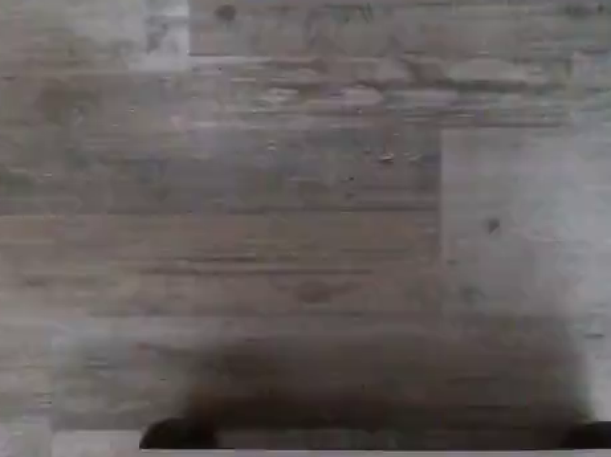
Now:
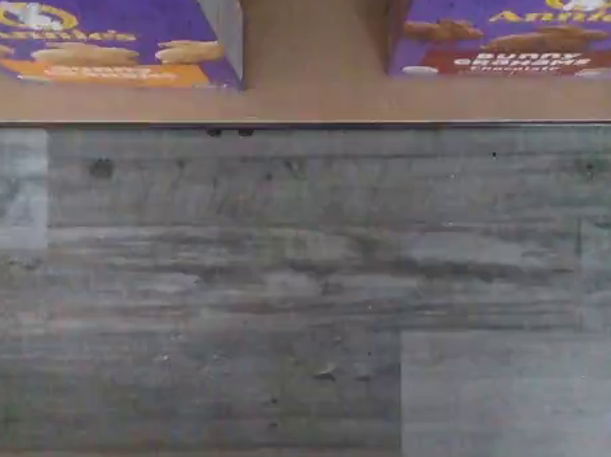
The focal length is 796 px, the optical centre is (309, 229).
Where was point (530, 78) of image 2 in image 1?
out of view
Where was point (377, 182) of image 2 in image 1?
[425, 22]
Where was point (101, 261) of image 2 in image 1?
[227, 80]
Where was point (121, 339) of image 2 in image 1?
[242, 135]
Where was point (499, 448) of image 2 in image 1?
[509, 211]
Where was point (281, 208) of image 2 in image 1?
[356, 41]
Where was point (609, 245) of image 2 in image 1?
[590, 66]
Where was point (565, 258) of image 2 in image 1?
[558, 77]
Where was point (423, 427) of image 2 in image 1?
[456, 196]
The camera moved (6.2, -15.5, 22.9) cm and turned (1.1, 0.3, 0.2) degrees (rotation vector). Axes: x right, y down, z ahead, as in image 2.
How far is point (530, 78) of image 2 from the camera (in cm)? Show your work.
In image 1: out of view, so can't triangulate
Estimated depth ~ 48.6 cm
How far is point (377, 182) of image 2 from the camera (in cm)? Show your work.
In image 1: (425, 22)
Lens distortion: small
Without the rotation = (425, 22) rotated by (-1.1, -0.3, -0.2) degrees = (420, 38)
Shift in y = 38 - 182 = -144 px
Pixels from centre = 38 - 229 = -191 px
Depth = (focal length * move down - pixels from centre * move ahead) / shift = (796 * (-15.5) - (-191) * 22.9) / (-144) = (-12338 - (-4373.9)) / (-144) = -7964.1 / (-144) = 55.3 cm
